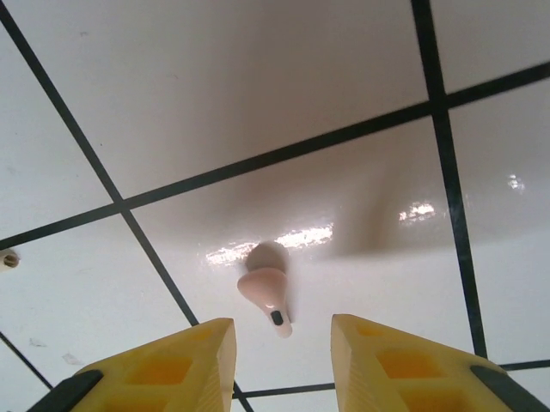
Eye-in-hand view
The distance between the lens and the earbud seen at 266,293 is 11.1 cm.
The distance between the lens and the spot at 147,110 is 9.6 cm.
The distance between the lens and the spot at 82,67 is 9.3 cm.
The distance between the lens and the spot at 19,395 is 18.1 cm.
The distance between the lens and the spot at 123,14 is 8.5 cm.
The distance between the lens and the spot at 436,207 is 9.7 cm.
